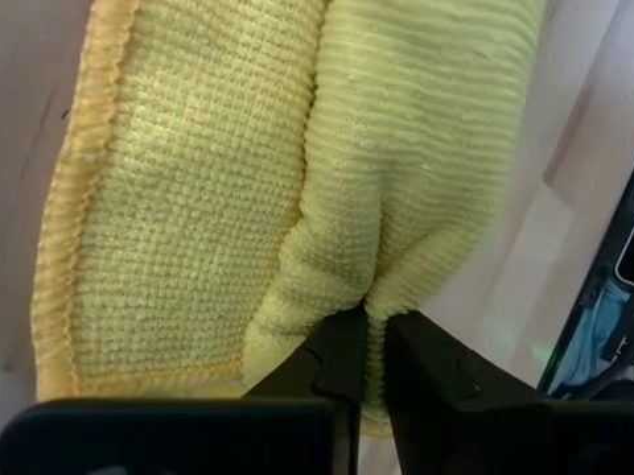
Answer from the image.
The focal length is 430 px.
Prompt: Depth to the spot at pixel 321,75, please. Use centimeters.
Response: 8.6

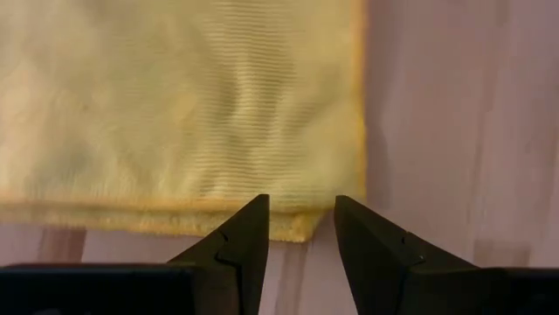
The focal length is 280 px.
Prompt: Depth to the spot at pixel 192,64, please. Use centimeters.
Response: 12.2

